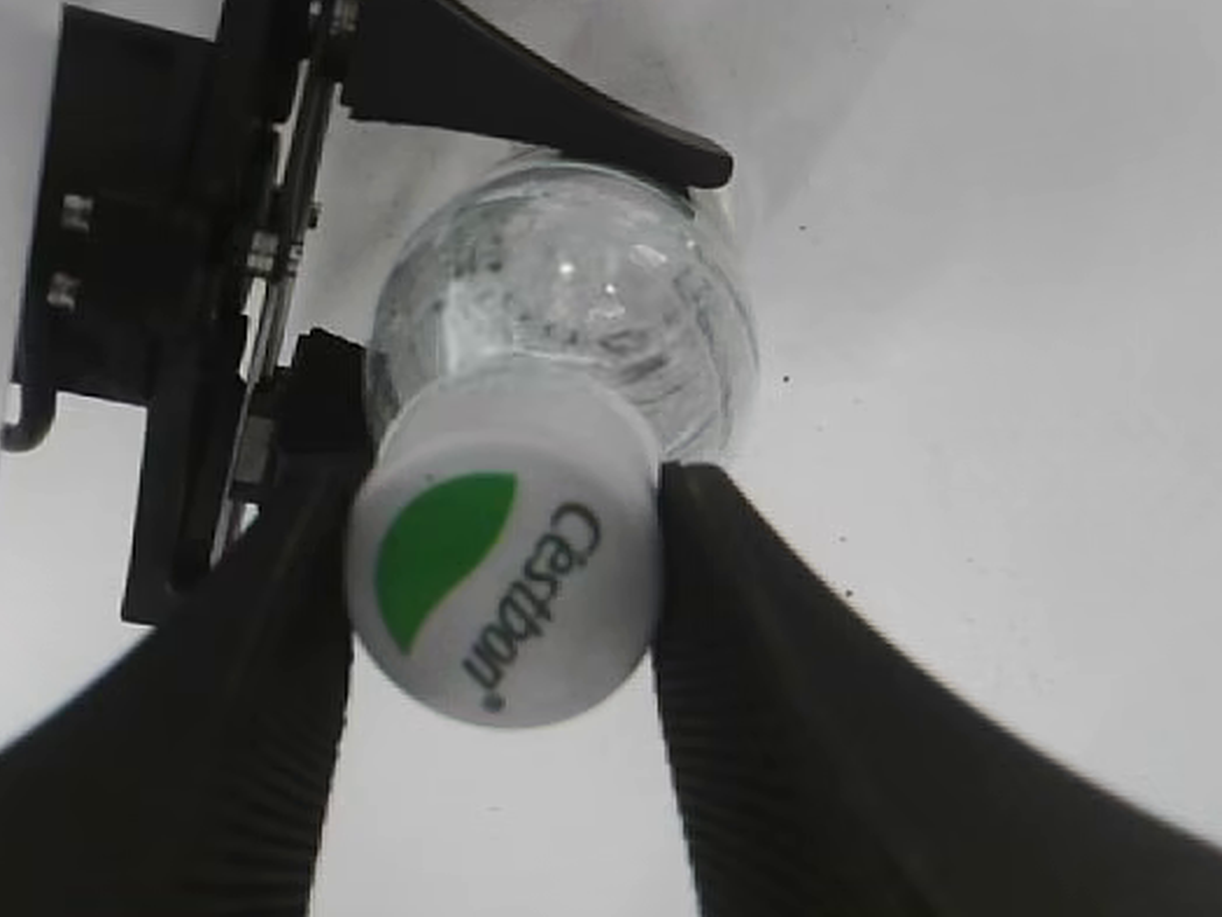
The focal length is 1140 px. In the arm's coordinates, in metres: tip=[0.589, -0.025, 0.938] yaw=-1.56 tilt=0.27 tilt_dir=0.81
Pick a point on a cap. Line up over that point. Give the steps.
Cap: pixel (502, 584)
Going straight down, the gripper lands at: (507, 554)
Gap right in the picture: about 0.002 m
Gap up in the picture: about 0.005 m, ignoring height (the point only appears below the landing spot because of the viewpoint)
Picture right, in the arm's axes = (cos(yaw), sin(yaw)) = (cos(-1.56), sin(-1.56)) = (0.011, -1.000)
Picture up, in the arm's axes = (-sin(yaw), cos(yaw)) = (1.000, 0.011)
Move = gap right * picture right + gap up * picture up = 0.002 * (0.011, -1.000) + 0.005 * (1.000, 0.011) = (0.005, -0.002) m
Goal = tip + move = (0.589, -0.025) + (0.005, -0.002) = (0.594, -0.027) m
Length of the move = sqrt(0.005^2 + (-0.002)^2) = 0.005 m
Lined up before the move (within 0.02 m)? 0.005 < 0.02, so yes
